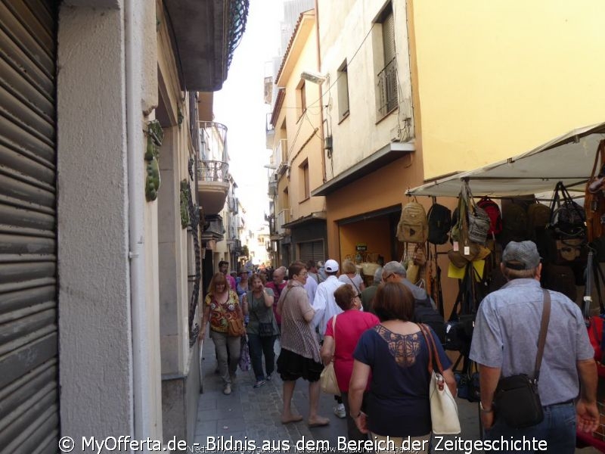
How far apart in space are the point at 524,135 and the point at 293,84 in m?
11.5

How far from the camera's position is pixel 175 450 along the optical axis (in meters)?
4.21

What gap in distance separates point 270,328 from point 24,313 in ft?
17.5

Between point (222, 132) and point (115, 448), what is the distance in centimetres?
971

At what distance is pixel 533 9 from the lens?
26.0 ft

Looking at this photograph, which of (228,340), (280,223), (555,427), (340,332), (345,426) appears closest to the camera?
(555,427)

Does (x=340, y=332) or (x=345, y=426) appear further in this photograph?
(x=345, y=426)

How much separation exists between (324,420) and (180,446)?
1753mm

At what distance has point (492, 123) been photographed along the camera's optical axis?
7.78 m

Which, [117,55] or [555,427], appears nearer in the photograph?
[117,55]

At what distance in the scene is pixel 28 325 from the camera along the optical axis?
6.13ft

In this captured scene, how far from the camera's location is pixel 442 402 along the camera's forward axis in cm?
291

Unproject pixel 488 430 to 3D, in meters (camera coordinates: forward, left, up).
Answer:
(3.05, -1.19, -1.31)

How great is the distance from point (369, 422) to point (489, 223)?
3050 mm

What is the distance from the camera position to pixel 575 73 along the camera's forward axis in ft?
26.1

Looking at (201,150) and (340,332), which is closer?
(340,332)

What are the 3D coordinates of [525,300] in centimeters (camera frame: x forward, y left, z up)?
(288, -135, -45)

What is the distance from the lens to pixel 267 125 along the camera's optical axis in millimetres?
27438

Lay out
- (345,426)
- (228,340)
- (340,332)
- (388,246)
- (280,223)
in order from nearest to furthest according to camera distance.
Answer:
(340,332) < (345,426) < (228,340) < (388,246) < (280,223)

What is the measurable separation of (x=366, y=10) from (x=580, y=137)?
24.9 feet

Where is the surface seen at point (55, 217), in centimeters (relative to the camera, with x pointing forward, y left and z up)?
(213, 111, 4)

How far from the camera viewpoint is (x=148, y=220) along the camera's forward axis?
2.70 m

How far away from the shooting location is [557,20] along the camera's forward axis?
794 cm
